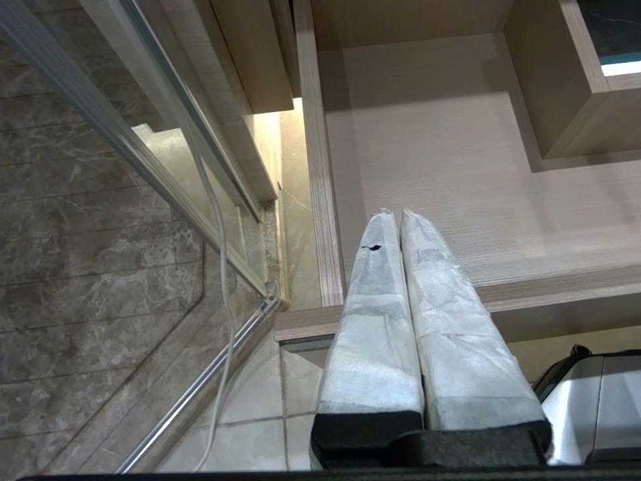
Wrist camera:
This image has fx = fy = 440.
<question>Could you estimate how far the spot at (x=105, y=66) is from the camera?</question>
<answer>around 28.4 centimeters</answer>
<question>How far would I have to move to get from the spot at (x=105, y=66) to the spot at (x=131, y=226) in a straight line?</question>
<answer>around 50.6 centimeters</answer>
<question>Hey, which is nearer the camera, the spot at (x=78, y=157) or the spot at (x=171, y=306)?</question>
<answer>the spot at (x=171, y=306)</answer>
<question>What's the z-distance of the spot at (x=47, y=274) from the camera?</question>
<answer>around 72.3 centimeters</answer>
<question>what depth is the spot at (x=123, y=429) at</question>
<answer>around 61.9 centimeters</answer>
<question>Along the viewing direction, how far away is the spot at (x=366, y=95)?</question>
<answer>around 53.0 centimeters</answer>
